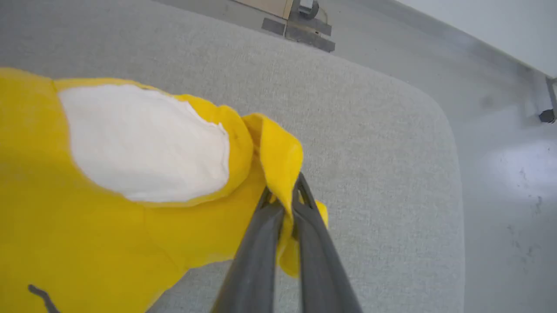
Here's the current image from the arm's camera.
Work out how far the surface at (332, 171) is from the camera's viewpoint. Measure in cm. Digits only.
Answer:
21.4
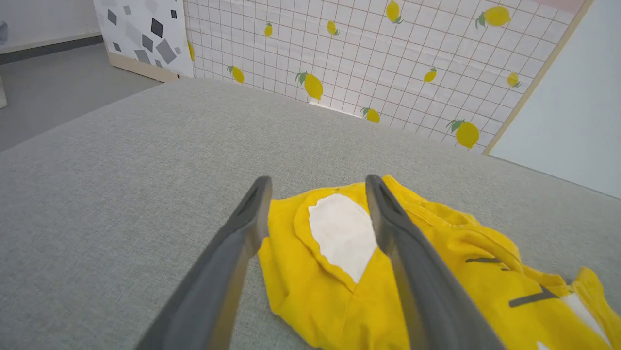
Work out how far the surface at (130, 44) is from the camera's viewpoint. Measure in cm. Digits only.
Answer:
108.6
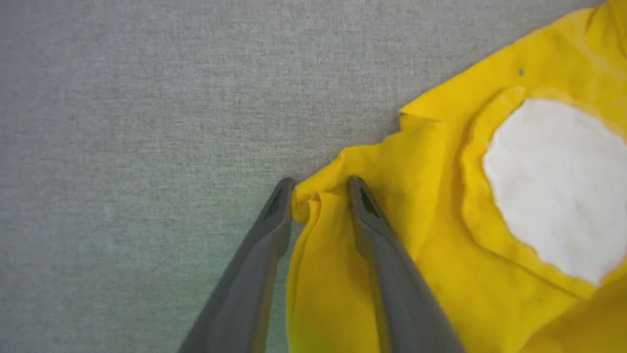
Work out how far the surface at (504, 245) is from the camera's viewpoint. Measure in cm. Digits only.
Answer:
9.6
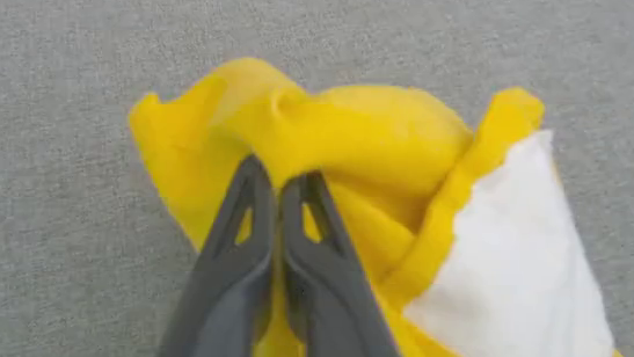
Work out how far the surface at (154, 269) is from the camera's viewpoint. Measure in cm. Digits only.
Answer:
15.8
